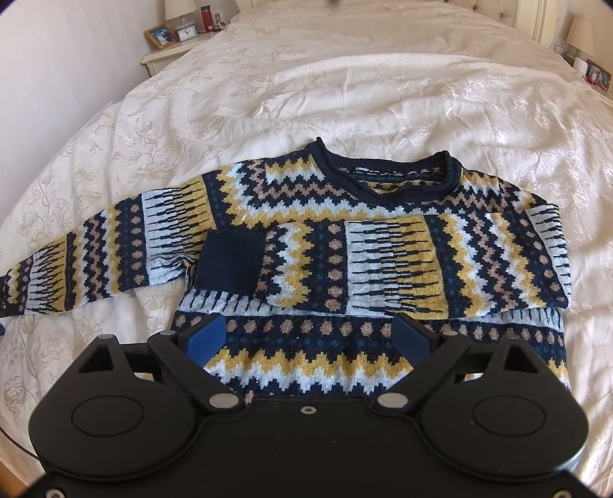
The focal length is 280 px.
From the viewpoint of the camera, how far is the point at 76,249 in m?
0.296

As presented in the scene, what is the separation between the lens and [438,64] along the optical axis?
0.564m

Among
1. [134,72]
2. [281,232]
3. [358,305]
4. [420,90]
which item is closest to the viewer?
[358,305]

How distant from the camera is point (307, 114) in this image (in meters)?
0.415

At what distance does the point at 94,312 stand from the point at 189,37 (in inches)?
67.28

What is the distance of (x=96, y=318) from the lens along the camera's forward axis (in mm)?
260

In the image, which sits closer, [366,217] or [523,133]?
[366,217]

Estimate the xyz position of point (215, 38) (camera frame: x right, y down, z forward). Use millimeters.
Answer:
(-359, -802, 826)

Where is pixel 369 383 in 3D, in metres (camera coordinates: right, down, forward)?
(0.048, 0.107, 0.208)

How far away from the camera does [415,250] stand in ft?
0.885

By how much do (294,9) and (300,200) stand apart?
1.170m

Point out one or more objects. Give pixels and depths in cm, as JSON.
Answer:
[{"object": "cream floral-embroidered bed cover", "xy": [345, 77], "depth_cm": 51.0}]

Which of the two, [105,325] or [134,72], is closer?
[105,325]

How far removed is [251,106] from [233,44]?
20.93 inches

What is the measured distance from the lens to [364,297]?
24.5 cm

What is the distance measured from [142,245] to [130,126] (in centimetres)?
37.2

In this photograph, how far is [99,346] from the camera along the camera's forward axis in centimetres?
7.0

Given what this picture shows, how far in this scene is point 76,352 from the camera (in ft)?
0.768
